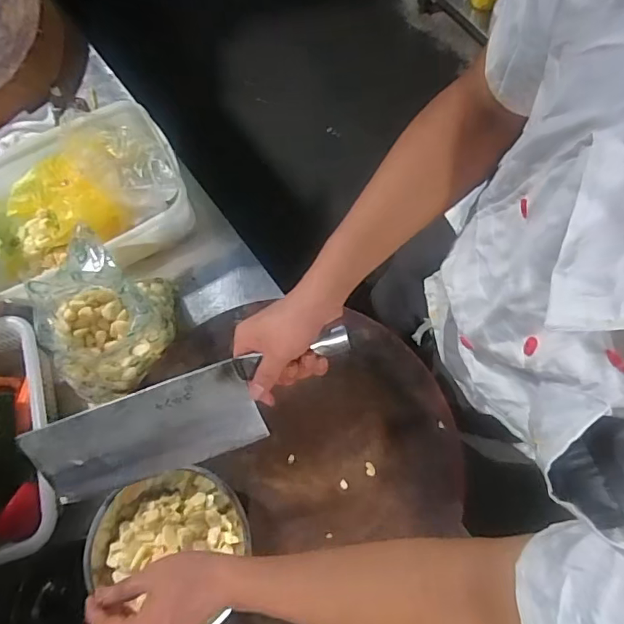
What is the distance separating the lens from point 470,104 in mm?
401

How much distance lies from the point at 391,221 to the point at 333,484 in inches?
13.37

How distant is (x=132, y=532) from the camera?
569mm

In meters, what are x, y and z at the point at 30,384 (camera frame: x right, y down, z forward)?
(-0.378, 0.097, 0.664)

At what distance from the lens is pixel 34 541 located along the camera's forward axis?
0.59 m

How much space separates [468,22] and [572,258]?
5.697 ft

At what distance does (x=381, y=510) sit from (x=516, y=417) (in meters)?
0.24

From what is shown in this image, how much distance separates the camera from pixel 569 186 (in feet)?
0.85

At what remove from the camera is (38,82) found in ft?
2.94

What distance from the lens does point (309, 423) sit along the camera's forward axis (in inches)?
24.00

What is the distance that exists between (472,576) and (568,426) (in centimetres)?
16.3

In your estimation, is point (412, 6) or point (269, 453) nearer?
point (269, 453)

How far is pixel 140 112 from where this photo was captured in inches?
29.99

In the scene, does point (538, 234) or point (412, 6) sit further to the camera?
point (412, 6)

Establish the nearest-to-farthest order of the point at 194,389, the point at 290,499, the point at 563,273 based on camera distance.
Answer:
the point at 563,273, the point at 194,389, the point at 290,499

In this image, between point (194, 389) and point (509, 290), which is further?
point (194, 389)

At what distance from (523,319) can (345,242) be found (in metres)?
0.17

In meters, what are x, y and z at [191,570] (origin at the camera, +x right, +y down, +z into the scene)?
(-0.111, 0.239, 0.457)

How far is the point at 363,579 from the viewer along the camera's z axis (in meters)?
0.40

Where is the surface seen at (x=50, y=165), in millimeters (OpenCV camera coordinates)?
(-395, -224, 732)

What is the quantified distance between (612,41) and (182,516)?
595 mm

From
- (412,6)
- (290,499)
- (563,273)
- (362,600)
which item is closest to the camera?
(563,273)

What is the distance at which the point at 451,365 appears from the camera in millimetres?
547
